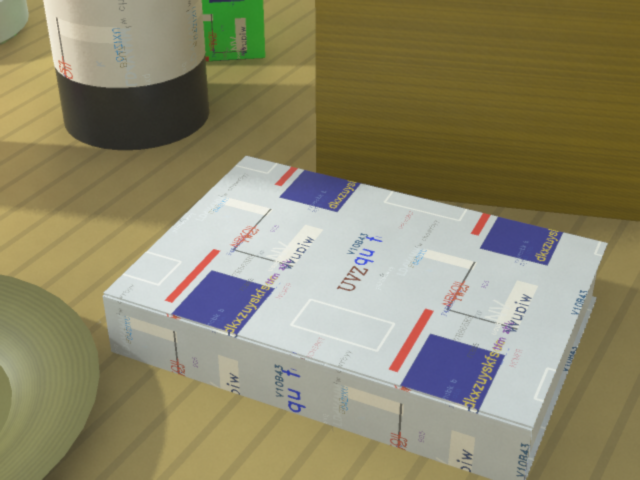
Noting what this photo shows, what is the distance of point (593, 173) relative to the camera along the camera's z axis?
0.511 m

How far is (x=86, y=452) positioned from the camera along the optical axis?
15.41 inches

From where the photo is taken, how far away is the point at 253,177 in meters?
0.497

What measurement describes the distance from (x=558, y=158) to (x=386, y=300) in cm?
14.7

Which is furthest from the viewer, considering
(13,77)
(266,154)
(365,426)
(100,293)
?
(13,77)

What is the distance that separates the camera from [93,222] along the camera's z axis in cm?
52.1

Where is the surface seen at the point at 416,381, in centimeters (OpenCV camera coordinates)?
(3.6, 5.3, 37.8)

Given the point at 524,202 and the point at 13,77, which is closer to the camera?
the point at 524,202

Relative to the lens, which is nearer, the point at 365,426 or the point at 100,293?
the point at 365,426

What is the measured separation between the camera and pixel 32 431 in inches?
15.18

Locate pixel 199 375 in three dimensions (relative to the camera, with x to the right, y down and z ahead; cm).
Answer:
(-5.0, 5.7, 42.2)

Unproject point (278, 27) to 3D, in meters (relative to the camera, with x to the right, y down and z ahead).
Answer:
(-0.030, -0.152, 0.726)

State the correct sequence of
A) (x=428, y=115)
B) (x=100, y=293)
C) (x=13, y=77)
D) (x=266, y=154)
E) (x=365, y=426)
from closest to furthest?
(x=365, y=426)
(x=100, y=293)
(x=428, y=115)
(x=266, y=154)
(x=13, y=77)

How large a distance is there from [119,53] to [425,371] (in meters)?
0.268

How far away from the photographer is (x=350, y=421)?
39.7 cm

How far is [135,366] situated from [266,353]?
0.068m

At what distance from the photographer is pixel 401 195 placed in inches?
19.02

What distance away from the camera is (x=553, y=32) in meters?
0.473

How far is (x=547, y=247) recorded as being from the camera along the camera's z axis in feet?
1.469

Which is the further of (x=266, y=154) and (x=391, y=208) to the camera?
(x=266, y=154)

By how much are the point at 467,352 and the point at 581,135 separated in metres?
0.162

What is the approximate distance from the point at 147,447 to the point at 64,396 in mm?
39

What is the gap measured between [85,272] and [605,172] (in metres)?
0.262
